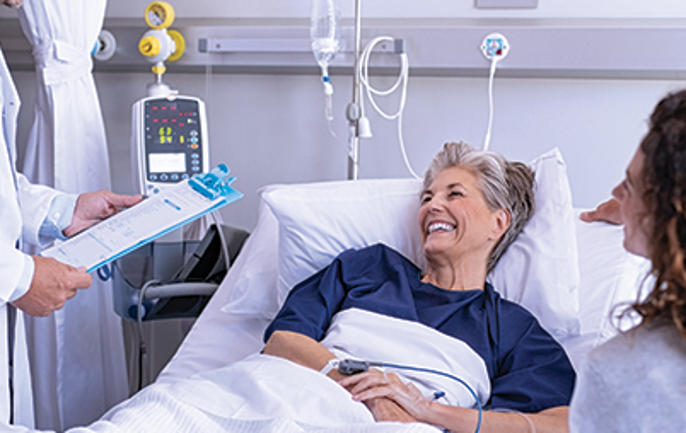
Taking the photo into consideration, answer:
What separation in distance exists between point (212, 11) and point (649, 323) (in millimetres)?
2353

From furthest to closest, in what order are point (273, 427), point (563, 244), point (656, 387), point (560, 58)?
point (560, 58)
point (563, 244)
point (273, 427)
point (656, 387)

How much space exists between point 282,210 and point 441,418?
2.38 feet

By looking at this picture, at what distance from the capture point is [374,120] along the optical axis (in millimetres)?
2888

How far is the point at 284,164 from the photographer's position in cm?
302

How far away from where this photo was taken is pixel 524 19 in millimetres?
2705

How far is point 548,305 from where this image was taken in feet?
6.97

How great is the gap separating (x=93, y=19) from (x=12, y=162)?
0.84 meters

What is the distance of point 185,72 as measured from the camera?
3.06 meters

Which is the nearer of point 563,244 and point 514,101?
point 563,244

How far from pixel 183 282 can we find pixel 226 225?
0.25 m

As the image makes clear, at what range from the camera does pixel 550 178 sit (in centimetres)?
227

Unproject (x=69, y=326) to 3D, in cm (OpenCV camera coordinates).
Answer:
(-75, 30, 267)

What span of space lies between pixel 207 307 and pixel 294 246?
1.05 feet

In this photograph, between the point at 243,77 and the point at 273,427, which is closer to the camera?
the point at 273,427

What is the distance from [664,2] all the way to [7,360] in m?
1.92

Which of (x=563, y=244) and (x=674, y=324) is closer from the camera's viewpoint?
(x=674, y=324)

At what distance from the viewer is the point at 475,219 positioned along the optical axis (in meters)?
2.13

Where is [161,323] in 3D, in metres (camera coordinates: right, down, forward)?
(-0.61, 0.36, 3.27)

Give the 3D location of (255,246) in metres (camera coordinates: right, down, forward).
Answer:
(-0.23, 0.08, 2.47)

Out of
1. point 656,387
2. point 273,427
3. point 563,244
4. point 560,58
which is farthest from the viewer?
point 560,58

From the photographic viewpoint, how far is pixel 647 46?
2544mm

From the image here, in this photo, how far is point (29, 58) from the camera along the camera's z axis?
3171 mm
